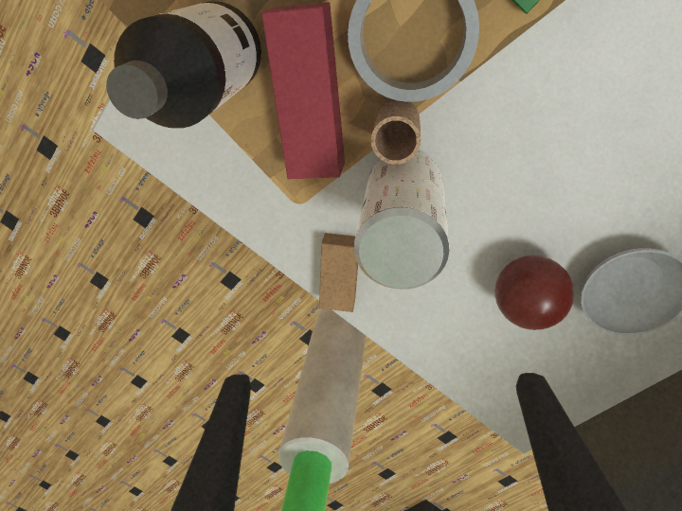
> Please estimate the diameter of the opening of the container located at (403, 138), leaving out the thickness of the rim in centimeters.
3.0 cm
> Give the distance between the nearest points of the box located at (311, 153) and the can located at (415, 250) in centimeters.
2.4 cm
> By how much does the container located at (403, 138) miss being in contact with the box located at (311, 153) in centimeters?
3.0 cm
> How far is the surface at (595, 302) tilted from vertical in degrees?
54°
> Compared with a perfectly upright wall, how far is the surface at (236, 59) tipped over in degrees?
0°
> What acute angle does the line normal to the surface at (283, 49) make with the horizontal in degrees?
90°
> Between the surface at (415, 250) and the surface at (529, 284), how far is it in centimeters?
13.6 cm
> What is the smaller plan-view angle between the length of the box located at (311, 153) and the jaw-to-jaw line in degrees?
85°
